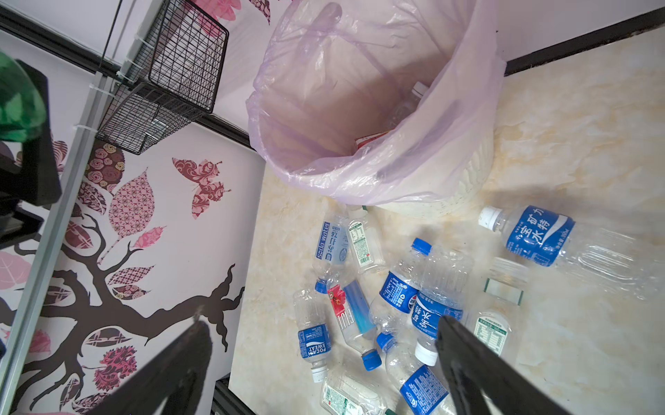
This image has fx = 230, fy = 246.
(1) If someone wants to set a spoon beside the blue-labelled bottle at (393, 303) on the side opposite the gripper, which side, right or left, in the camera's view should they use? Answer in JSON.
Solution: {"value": "right"}
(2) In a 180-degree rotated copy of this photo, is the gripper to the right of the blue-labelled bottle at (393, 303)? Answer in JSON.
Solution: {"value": "yes"}
